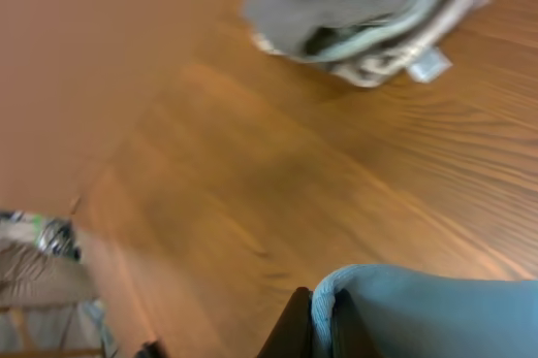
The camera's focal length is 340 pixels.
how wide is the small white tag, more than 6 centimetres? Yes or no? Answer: no
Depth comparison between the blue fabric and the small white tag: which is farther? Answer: the small white tag
